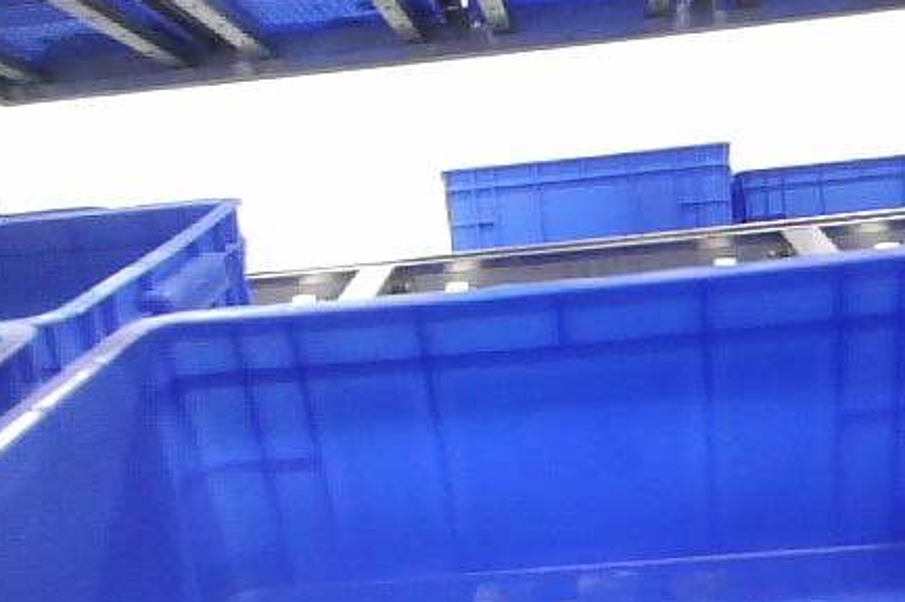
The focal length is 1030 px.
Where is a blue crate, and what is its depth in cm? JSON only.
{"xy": [661, 189], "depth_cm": 151.2}
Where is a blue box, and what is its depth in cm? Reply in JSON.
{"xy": [76, 272], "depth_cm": 83.7}
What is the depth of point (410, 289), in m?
1.18
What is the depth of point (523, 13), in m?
2.02
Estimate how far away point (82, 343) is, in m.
0.56
